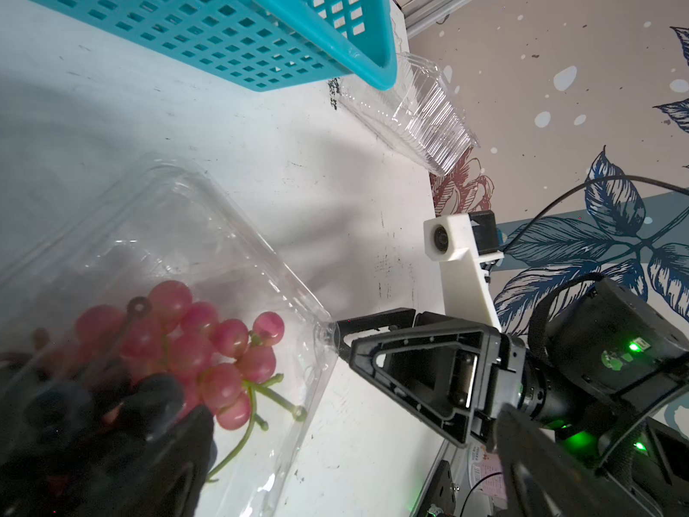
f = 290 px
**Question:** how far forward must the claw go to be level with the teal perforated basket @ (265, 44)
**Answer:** 12.7 centimeters.

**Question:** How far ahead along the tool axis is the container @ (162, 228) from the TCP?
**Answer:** The container @ (162, 228) is 9.1 centimeters ahead.

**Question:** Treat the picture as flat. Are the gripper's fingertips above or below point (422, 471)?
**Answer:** The gripper's fingertips appear above point (422, 471) in the picture.

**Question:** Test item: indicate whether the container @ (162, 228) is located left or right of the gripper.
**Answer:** From what I can see, left.

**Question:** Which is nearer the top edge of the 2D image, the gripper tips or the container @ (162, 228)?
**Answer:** The container @ (162, 228) is nearer the top of the 2D image than the gripper tips.

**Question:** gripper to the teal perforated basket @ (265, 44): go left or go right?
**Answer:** Left, no doubt.

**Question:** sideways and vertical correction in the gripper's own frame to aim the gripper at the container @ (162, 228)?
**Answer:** The gripper should go 10.8 centimeters left and 2.5 centimeters up.

